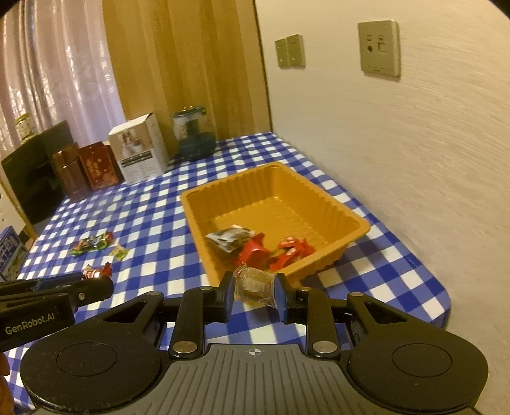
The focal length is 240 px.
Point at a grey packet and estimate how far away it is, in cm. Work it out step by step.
Pixel: (228, 238)
Edge pixels: (227, 227), (236, 252)
Size in pixels = sqrt((236 - 227)^2 + (252 - 227)^2) = 27 px
True size: about 4.0 cm
Depth = focal length * true size / size in pixels = 240 * 4.0 / 27 = 35.6 cm
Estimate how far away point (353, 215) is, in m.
0.304
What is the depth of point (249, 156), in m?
0.674
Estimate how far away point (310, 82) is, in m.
0.468
